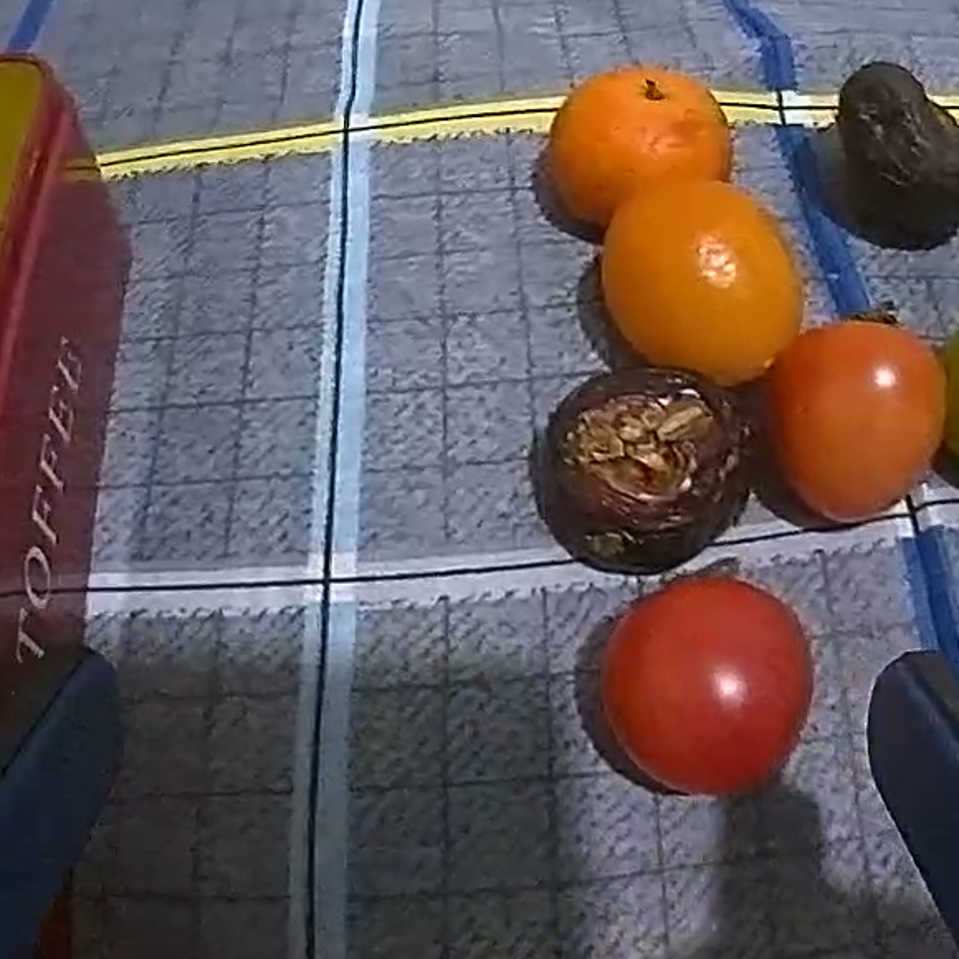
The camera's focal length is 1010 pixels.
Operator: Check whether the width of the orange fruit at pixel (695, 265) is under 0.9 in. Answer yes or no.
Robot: no
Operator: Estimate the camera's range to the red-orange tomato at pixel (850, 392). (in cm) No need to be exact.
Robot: Around 15 cm.
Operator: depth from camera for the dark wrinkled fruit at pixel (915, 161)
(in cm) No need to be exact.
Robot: The camera is 19 cm from the dark wrinkled fruit at pixel (915, 161).
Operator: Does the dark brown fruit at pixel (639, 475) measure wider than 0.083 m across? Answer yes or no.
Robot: no
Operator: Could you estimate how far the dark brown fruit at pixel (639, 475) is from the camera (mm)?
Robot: Approximately 157 mm.
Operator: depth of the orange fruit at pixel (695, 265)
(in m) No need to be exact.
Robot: About 0.17 m.
